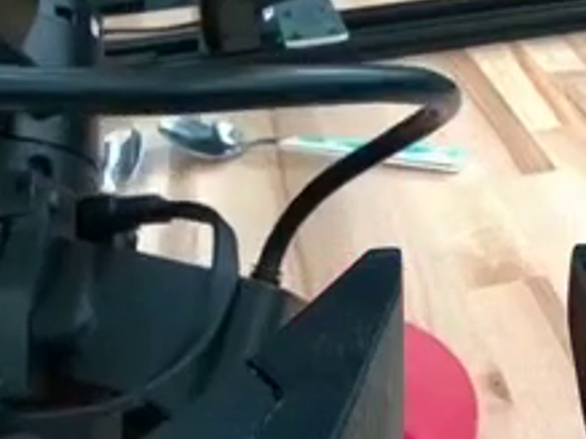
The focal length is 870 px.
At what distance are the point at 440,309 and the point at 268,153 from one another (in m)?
0.197

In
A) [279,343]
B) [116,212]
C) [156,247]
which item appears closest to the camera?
[279,343]

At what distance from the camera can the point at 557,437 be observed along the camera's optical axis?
0.357m

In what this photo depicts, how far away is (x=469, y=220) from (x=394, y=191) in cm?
5.5

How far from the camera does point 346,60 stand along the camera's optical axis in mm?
690

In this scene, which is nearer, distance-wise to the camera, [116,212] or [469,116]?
[116,212]

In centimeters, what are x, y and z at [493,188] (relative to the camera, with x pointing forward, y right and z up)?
(51.7, 12.2, 1.9)

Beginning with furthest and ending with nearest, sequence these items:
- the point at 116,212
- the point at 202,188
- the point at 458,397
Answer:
1. the point at 202,188
2. the point at 458,397
3. the point at 116,212

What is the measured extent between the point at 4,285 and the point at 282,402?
15.0cm

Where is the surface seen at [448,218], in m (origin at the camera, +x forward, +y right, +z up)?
(0.496, 0.090, 0.001)

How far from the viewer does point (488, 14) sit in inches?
28.10

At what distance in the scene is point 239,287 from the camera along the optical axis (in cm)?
20.7

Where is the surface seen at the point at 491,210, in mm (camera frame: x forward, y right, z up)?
(498, 116, 6)

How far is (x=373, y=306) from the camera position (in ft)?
0.287

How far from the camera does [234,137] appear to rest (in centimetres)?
58.8

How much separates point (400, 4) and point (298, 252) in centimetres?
34.3

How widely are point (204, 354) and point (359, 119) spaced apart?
424 mm

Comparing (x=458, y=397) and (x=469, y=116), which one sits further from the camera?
(x=469, y=116)

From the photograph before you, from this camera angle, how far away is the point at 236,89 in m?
0.151

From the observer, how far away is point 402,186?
53.3cm

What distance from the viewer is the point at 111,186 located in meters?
0.562

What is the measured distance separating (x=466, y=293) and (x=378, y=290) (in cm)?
35.9

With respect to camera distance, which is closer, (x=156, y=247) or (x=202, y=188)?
(x=156, y=247)
